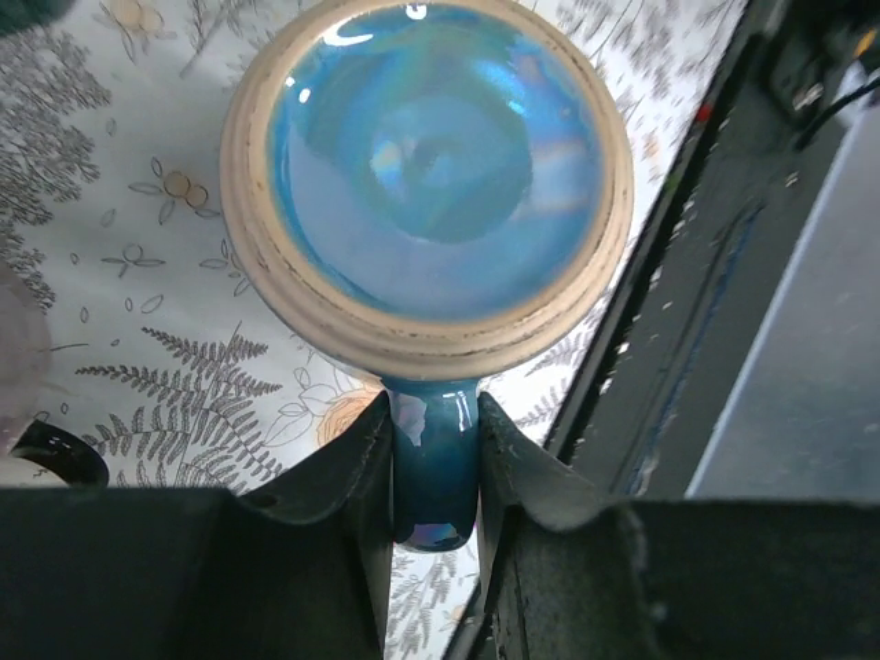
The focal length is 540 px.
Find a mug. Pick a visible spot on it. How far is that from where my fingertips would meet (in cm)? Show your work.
Where the fingertips would meet: pixel (435, 404), depth: about 14.9 cm
Mug: pixel (426, 161), depth: about 9.5 cm
Forward = object depth - fingertip depth = 9.5 - 14.9 = -5.4 cm
Right of the fingertips: about -0.1 cm
Down from the fingertips: about -5.0 cm
Distance = sqrt(forward^2 + right^2 + down^2) = sqrt((-5.4)^2 + (-0.1)^2 + (-5.0)^2) = 7.4 cm
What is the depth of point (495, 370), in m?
0.10
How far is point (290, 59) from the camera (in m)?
0.09
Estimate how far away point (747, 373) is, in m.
0.40
